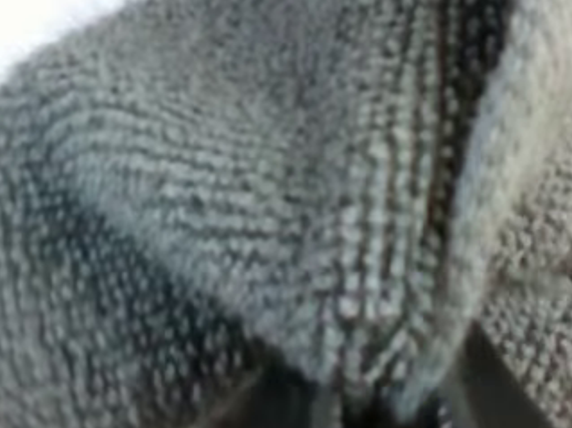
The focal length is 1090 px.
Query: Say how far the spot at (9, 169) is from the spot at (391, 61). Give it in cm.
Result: 5.4
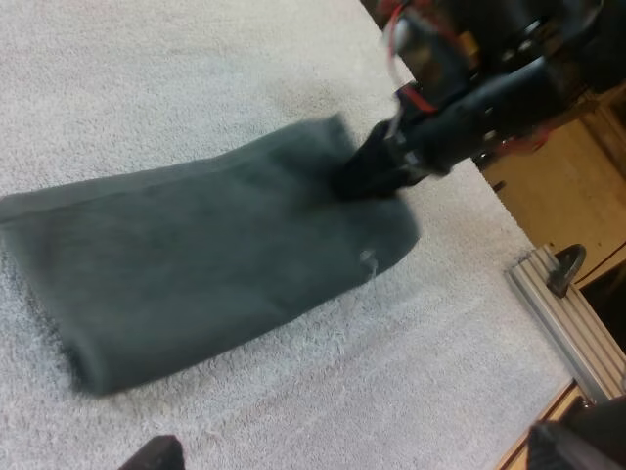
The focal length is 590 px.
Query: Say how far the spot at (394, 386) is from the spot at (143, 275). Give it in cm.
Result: 20.7
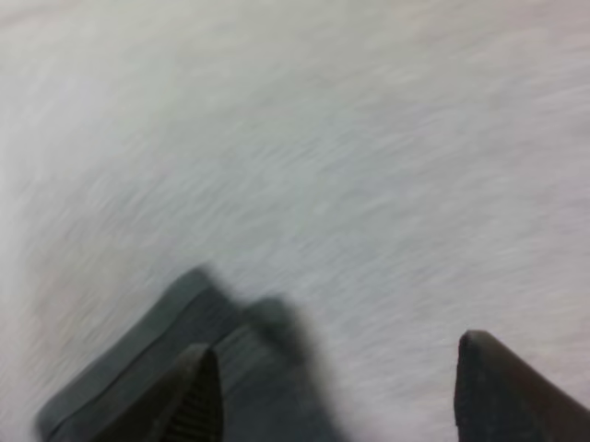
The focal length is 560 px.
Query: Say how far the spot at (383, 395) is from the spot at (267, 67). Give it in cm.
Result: 23.3
